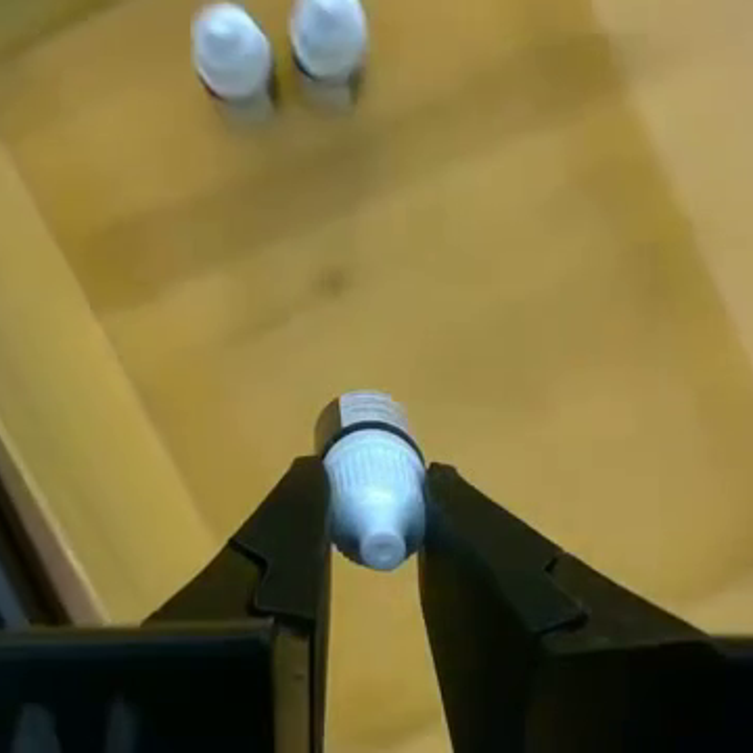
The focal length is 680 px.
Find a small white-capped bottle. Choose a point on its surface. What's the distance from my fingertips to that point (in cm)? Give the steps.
Where the fingertips would meet: pixel (392, 500), depth ≈ 11.0 cm
Small white-capped bottle: pixel (233, 51), depth ≈ 15.5 cm
Forward = object depth - fingertip depth = 15.5 - 11.0 = 4.5 cm
Right of the fingertips ≈ -3.2 cm
Down from the fingertips ≈ -9.5 cm
Distance = sqrt(forward^2 + right^2 + down^2) = sqrt(4.5^2 + (-3.2)^2 + (-9.5)^2) = 11.0 cm
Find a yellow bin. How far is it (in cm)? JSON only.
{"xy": [601, 243], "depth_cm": 19.4}
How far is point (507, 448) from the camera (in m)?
0.201
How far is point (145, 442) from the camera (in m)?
0.202
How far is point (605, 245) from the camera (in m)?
0.195
